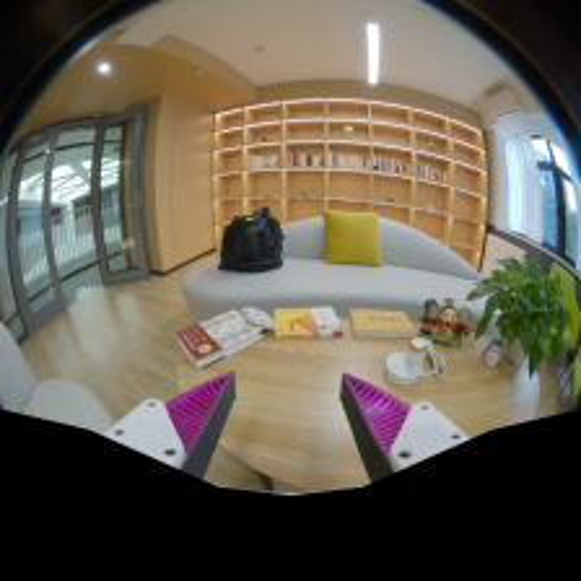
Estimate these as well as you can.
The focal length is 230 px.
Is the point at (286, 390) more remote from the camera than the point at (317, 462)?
yes
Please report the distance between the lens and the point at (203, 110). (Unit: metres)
2.07 metres
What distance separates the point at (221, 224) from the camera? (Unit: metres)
3.18 metres
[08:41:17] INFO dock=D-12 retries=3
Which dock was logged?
The logged dock was D-12.
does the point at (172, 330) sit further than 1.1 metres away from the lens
yes
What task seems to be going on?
The gripper seems to be about to pick up or tidy items on the table, though it isn't holding anything yet.
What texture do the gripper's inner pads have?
The pads have a ribbed texture with raised lines.
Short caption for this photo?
Gripper facing a table in a lounge
